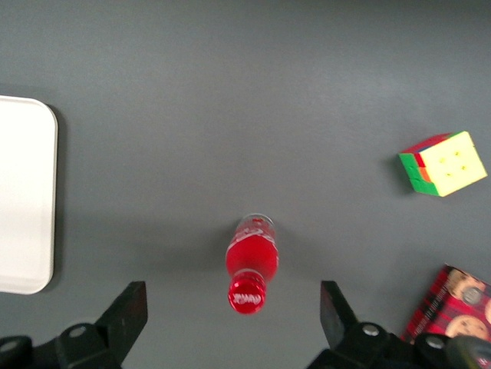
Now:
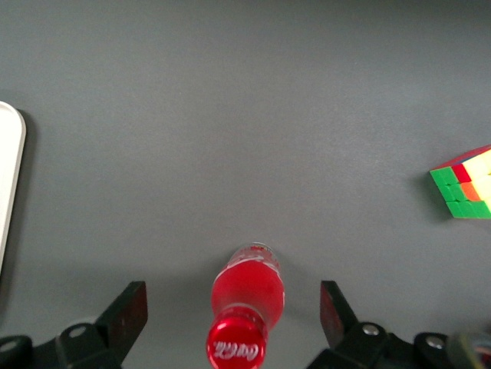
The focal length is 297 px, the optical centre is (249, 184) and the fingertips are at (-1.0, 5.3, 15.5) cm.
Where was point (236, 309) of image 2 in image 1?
[246, 273]
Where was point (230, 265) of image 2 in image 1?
[238, 238]
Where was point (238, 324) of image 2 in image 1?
[247, 283]
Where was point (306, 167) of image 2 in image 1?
[297, 151]
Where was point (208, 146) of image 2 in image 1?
[214, 134]
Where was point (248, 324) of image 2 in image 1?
[253, 283]
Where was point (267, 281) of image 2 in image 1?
[266, 251]
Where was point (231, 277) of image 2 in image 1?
[240, 249]
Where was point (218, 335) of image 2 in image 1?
[235, 290]
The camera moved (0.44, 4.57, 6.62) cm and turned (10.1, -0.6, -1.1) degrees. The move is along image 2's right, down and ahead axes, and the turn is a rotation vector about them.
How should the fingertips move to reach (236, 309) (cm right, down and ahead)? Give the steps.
Match in image 1: (246, 273)
Lens distortion: small
Without the rotation = (246, 273) rotated by (-10.1, 0.6, 1.1) degrees = (247, 334)
Disparity in y = 334 − 309 = 25 px
Pixels from centre = 334 − 184 = 150 px
Depth = (focal length × move down − pixels from centre × move ahead) ÷ disparity = (297 × 4.57 − 150 × 6.62) ÷ 25 = (1357.29 − 993) ÷ 25 = 364.29 ÷ 25 = 14.6 cm
Right of the camera = (x − centre x) × depth ÷ focal length = (236 − 249) × 14.6 ÷ 297 = -0.6 cm
Down from the camera = (y − centre y) × depth ÷ focal length = (309 − 184) × 14.6 ÷ 297 = 6.1 cm
From the fingertips = (right, down, depth) − fingertips = (-0.6, 6.1, 14.6) − (-1.0, 5.3, 15.5) = (0.4, 0.8, -0.9) cm
Between the fingers? yes
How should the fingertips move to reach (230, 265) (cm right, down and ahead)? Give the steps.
Match in image 1: (238, 238)
Lens distortion: small
Without the rotation = (238, 238) rotated by (-10.1, 0.6, 1.1) degrees = (239, 294)
Disparity in y = 294 − 265 = 29 px
Pixels from centre = 294 − 184 = 110 px
Depth = (focal length × move down − pixels from centre × move ahead) ÷ disparity = (297 × 4.57 − 110 × 6.62) ÷ 29 = (1357.29 − 728.2) ÷ 29 = 629.09 ÷ 29 = 21.7 cm
Right of the camera = (x − centre x) × depth ÷ focal length = (230 − 249) × 21.7 ÷ 297 = -1.4 cm
Down from the camera = (y − centre y) × depth ÷ focal length = (265 − 184) × 21.7 ÷ 297 = 5.9 cm
From the fingertips = (right, down, depth) − fingertips = (-1.4, 5.9, 21.7) − (-1.0, 5.3, 15.5) = (-0.4, 0.6, 6.2) cm
Between the fingers? no
